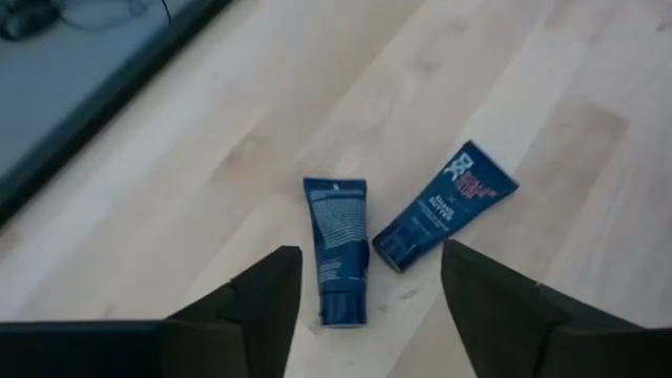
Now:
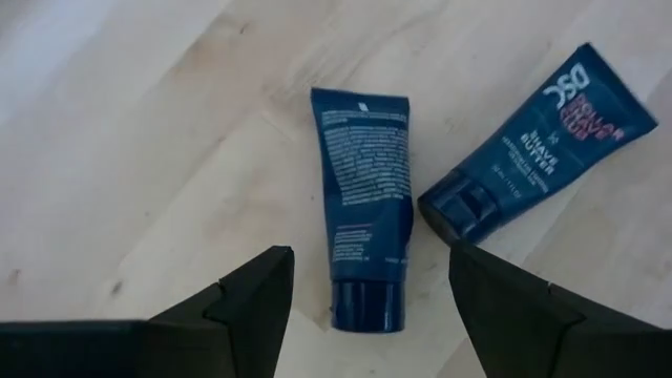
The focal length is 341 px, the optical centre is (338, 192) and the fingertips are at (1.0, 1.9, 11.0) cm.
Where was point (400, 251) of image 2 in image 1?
[360, 273]
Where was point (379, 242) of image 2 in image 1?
[346, 267]
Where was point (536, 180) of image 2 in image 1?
[440, 224]
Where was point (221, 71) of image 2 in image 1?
[247, 170]
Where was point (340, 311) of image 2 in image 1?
[325, 312]
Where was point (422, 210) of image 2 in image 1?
[376, 249]
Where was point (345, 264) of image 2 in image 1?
[327, 283]
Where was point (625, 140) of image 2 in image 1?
[497, 197]
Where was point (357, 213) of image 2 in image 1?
[333, 252]
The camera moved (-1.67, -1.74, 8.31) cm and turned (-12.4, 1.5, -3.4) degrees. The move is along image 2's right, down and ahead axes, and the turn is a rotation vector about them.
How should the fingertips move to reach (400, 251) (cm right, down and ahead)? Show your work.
Same point in image 1: (360, 273)
Lens distortion: small
Without the rotation = (360, 273) rotated by (12.4, -1.5, 3.4) degrees = (348, 199)
Disparity in x = 348 - 400 = -52 px
Pixels from centre = 348 - 338 = 10 px
Depth = (focal length × move right - pixels from centre × move ahead) / disparity = (341 × (-1.67) - 10 × 8.31) / (-52) = (-569.47 - 83.1) / (-52) = -652.57 / (-52) = 12.5 cm
Right of the camera = (x - centre x) × depth / focal length = (400 - 338) × 12.5 / 341 = 2.3 cm
Down from the camera = (y - centre y) × depth / focal length = (251 - 192) × 12.5 / 341 = 2.2 cm
From the fingertips = (right, down, depth) - fingertips = (2.3, 2.2, 12.5) - (1.0, 1.9, 11.0) = (1.3, 0.3, 1.5) cm
If I closed now, would that point be between the fingertips? maybe
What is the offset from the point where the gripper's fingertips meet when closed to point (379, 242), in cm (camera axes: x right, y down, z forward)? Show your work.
Same point in image 1: (346, 267)
Lens distortion: small
Without the rotation = (346, 267) rotated by (12.4, -1.5, 3.4) degrees = (335, 192)
Disparity in y = 192 - 242 = -50 px
Pixels from centre = 192 - 192 = 0 px
Depth = (focal length × move down - pixels from centre × move ahead) / disparity = (341 × (-1.74) - 0 × 8.31) / (-50) = (-593.34 - 0) / (-50) = -593.34 / (-50) = 11.9 cm
Right of the camera = (x - centre x) × depth / focal length = (379 - 338) × 11.9 / 341 = 1.4 cm
Down from the camera = (y - centre y) × depth / focal length = (242 - 192) × 11.9 / 341 = 1.7 cm
From the fingertips = (right, down, depth) - fingertips = (1.4, 1.7, 11.9) - (1.0, 1.9, 11.0) = (0.4, -0.2, 0.9) cm
If I closed now, would that point be between the fingertips? maybe
